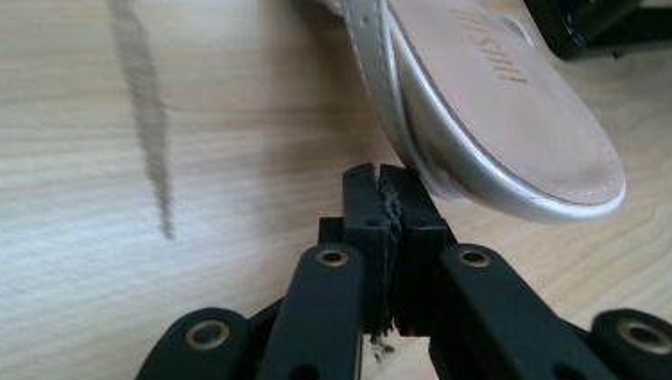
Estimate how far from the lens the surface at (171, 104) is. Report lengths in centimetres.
12 centimetres.
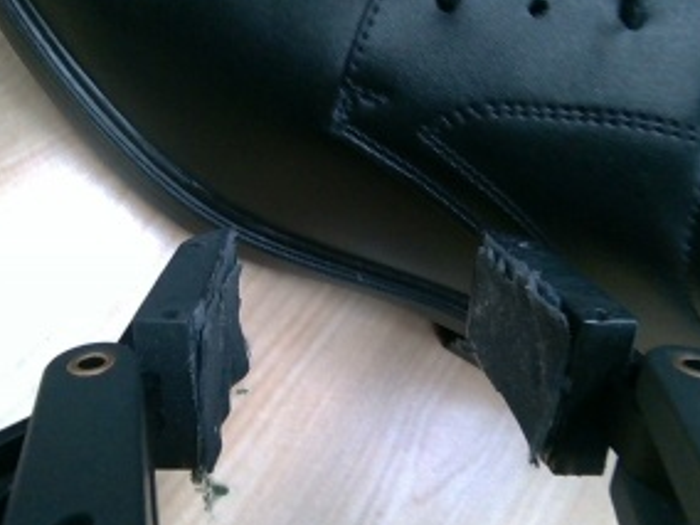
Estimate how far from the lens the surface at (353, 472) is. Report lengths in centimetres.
15 centimetres.
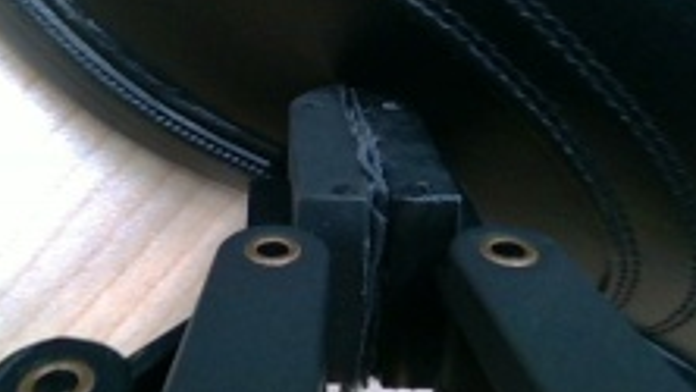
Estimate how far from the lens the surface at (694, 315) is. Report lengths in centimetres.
10 centimetres.
